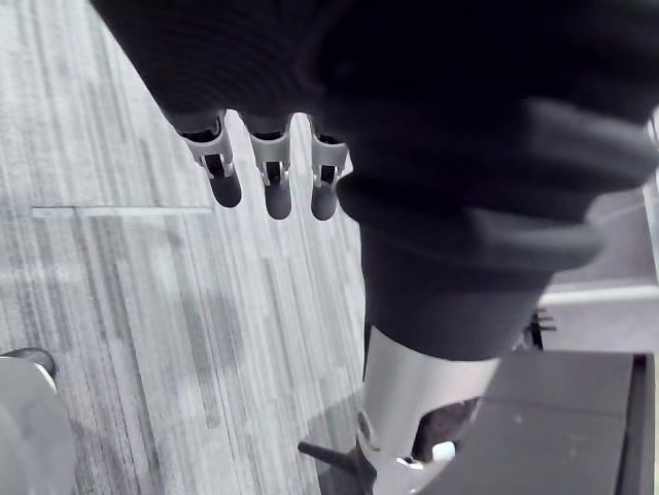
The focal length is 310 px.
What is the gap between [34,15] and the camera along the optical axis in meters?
0.516

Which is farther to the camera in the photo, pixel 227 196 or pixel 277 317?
pixel 277 317

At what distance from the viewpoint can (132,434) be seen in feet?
1.770

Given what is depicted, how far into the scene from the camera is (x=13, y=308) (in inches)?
17.90

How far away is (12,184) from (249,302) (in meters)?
0.439

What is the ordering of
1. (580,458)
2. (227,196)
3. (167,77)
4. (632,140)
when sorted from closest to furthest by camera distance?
(632,140) → (167,77) → (227,196) → (580,458)

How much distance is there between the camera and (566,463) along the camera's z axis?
1.567ft

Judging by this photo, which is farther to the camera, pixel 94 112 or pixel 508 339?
pixel 94 112

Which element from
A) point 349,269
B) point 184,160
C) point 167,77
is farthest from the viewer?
point 349,269

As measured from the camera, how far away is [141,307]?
1.860 ft

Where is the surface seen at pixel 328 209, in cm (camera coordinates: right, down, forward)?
(-0.5, -2.7, 18.0)

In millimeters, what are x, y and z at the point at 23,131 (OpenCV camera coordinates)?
(-496, -194, 483)

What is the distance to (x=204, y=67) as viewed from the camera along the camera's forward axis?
0.066 metres

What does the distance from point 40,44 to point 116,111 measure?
14.5 cm

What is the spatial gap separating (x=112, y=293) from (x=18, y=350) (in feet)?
0.464

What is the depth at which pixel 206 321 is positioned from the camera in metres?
0.643

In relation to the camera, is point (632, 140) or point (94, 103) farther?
point (94, 103)

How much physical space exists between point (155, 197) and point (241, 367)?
1.290 ft

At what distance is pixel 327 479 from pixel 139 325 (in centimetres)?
60.9

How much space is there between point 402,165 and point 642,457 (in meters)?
0.682

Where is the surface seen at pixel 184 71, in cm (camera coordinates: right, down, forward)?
(-3.3, -4.0, 6.8)

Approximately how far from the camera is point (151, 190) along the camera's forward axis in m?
0.601

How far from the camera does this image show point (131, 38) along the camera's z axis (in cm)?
6.2
